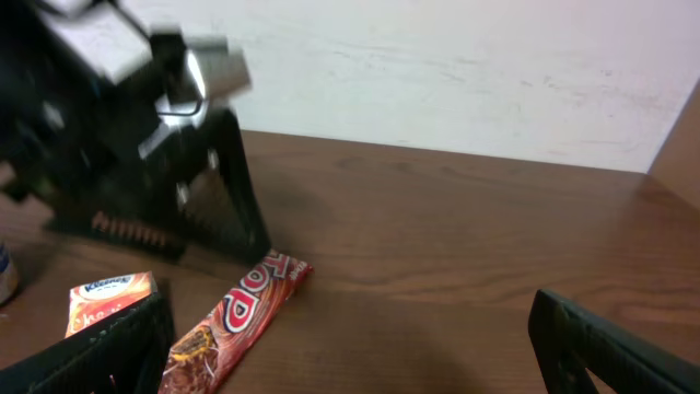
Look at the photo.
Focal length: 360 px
Question: Guess how far the orange box at (109, 301) is from the lens. I need it in millimeters. No need to be exact. Answer in JSON.
Answer: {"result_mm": 246}

Question: Find the distance between the point at (487, 163) and the camera. I need it in millimeters. No need to be exact. Answer in JSON.
Answer: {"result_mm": 604}

Question: Let me know the depth of the point at (451, 175). I need it in millimeters. No need to be exact. Answer in JSON.
Answer: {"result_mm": 548}

Question: For the point at (358, 155) and the bar at (236, 317), which is farther from the camera? Answer in JSON.
Answer: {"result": "point at (358, 155)"}

Question: distance camera the point at (111, 103)
I need it in millimeters. No need to be exact. Answer in JSON.
Answer: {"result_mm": 152}

Question: how far the orange box at (109, 301) from the bar at (236, 317)
I need it in millimeters. No need to be exact. Answer in JSON.
Answer: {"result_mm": 87}

